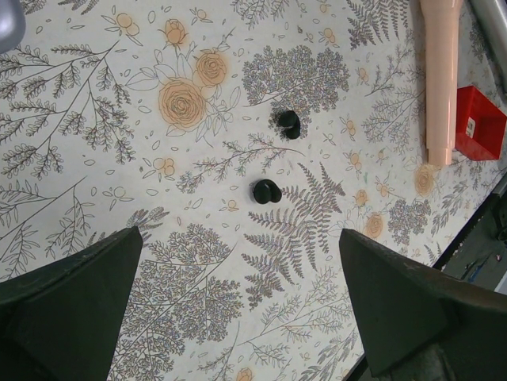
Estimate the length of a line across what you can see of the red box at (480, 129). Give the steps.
Actual size ≈ 8.8 cm
Edge pixels: (479, 160), (482, 95)
Size in the image = √((482 - 479)² + (160 - 95)²) = 65 px
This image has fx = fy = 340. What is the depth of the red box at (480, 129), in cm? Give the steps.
Distance = focal length × actual size / size in the image = 340 × 8.8 / 65 = 46.0 cm
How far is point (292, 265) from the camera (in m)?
0.334
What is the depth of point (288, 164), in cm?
32.7
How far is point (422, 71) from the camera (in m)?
0.424
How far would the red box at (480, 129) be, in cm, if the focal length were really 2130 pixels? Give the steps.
Distance = focal length × actual size / size in the image = 2130 × 8.8 / 65 = 288.4 cm
